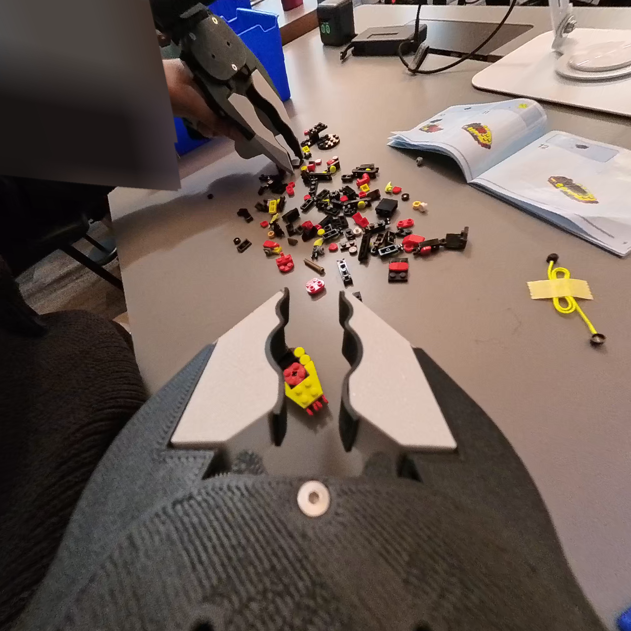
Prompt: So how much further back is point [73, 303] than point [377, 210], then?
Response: approx. 47.6 in

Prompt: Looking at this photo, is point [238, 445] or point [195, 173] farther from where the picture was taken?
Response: point [195, 173]

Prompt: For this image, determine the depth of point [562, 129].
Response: approx. 10.6 in

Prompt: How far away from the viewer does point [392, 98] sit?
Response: approx. 15.5 in

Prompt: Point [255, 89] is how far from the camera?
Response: approx. 12.0 in

